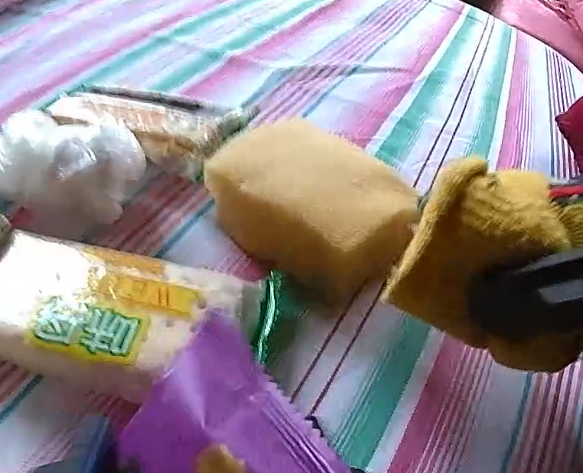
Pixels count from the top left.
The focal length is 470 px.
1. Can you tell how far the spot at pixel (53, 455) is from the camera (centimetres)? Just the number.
11.6
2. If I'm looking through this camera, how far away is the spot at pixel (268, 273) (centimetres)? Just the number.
17.9
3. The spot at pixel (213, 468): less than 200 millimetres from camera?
Yes.
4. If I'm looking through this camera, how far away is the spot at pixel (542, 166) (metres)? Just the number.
0.277
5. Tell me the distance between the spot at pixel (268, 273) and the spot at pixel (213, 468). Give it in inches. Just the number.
3.9
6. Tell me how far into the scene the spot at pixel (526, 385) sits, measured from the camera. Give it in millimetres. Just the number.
161
